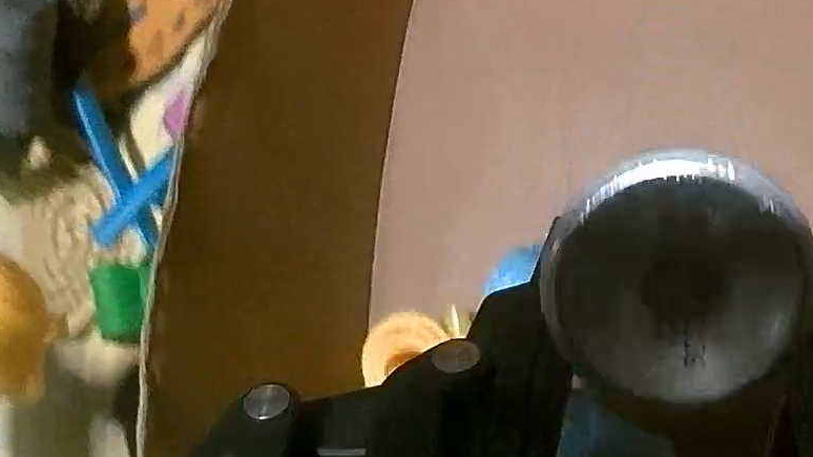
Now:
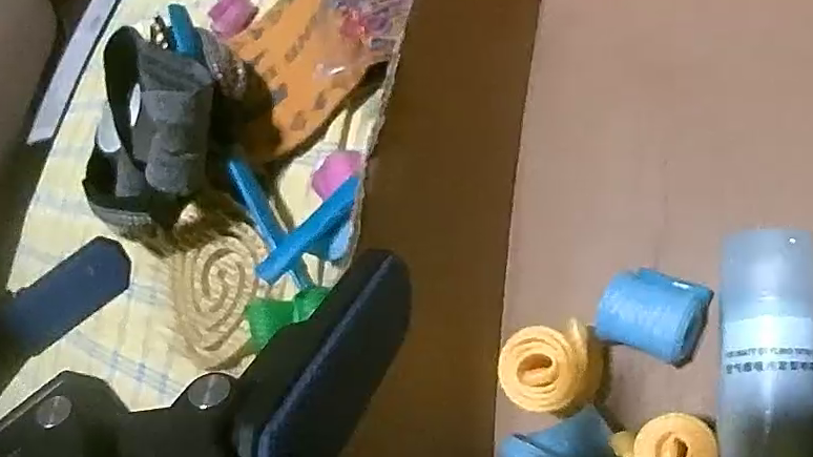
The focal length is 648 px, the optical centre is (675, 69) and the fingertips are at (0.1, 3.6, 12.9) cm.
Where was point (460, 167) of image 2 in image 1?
[317, 109]
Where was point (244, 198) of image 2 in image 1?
[89, 137]
